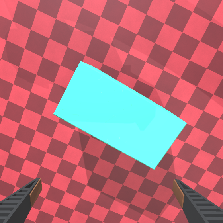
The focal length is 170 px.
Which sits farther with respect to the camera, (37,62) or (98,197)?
(98,197)

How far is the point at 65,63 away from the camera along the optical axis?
246 millimetres

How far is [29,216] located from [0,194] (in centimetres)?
6.5

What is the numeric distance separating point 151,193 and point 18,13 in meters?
0.347

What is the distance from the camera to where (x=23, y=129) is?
0.270 meters

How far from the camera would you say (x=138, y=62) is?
0.795ft

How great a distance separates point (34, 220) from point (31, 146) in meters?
0.146

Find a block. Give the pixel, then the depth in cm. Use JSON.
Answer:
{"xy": [118, 115], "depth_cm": 17.4}

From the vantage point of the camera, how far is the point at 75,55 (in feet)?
0.797

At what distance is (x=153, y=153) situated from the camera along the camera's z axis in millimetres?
181

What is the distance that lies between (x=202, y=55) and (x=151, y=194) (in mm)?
237

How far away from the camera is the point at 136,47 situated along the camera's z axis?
23.8 centimetres

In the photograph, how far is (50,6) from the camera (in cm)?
23.0

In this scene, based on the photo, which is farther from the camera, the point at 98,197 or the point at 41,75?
the point at 98,197

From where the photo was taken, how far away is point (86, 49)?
0.241m

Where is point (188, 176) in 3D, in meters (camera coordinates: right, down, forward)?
(0.129, 0.109, 0.278)

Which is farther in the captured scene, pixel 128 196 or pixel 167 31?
pixel 128 196

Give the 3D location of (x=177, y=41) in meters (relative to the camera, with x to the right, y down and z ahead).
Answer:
(0.093, -0.099, 0.235)
